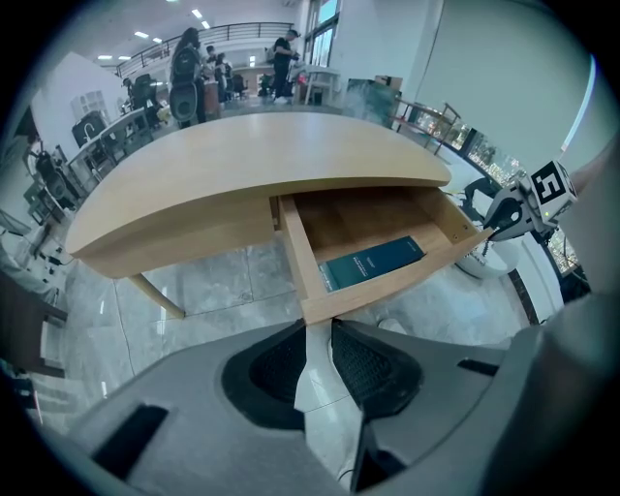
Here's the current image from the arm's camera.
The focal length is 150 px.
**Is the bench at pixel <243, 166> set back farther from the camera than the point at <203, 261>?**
No.

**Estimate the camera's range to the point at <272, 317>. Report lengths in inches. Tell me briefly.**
In camera coordinates, the point at <272, 317> has a depth of 18.0 in.

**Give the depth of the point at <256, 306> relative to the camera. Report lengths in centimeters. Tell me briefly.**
In camera coordinates, the point at <256, 306> has a depth of 46.9 cm.

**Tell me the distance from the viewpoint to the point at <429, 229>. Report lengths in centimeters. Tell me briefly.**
From where the picture was taken, the point at <429, 229> is about 26.7 cm away.

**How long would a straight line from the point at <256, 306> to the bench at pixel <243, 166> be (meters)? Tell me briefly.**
From the point at <256, 306> to the bench at pixel <243, 166> it is 0.454 m.

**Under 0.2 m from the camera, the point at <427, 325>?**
No.

